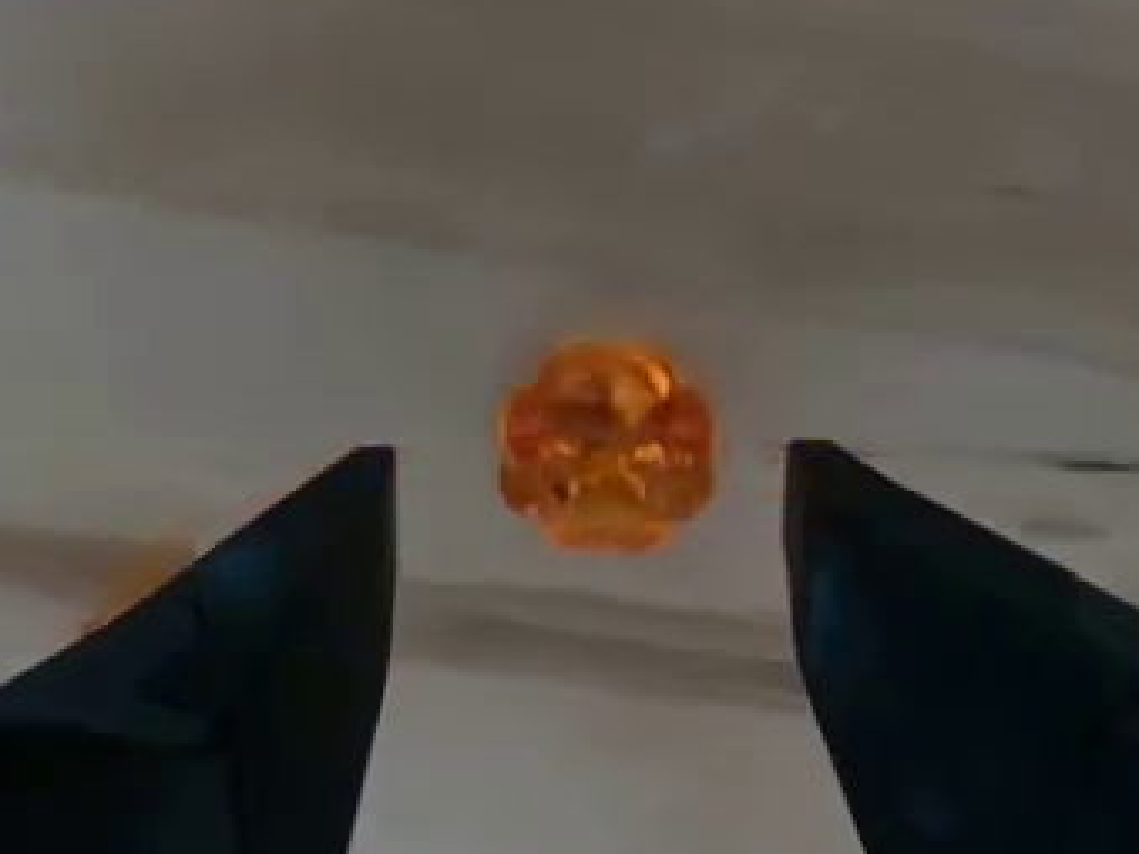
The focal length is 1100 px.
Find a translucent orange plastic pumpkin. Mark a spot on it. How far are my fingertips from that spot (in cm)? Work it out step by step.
Where the fingertips would meet: pixel (597, 483), depth ≈ 10.9 cm
Translucent orange plastic pumpkin: pixel (609, 442), depth ≈ 11.4 cm
Ahead = object depth - fingertip depth = 11.4 - 10.9 = 0.5 cm
Right of the fingertips ≈ 0.2 cm
Down from the fingertips ≈ -0.3 cm
Straight-line distance = √(ahead² + right² + down²) = √(0.5² + 0.2² + (-0.3)²) = 0.6 cm
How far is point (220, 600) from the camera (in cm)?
7.1
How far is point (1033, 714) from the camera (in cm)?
6.5
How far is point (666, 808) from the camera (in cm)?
14.5
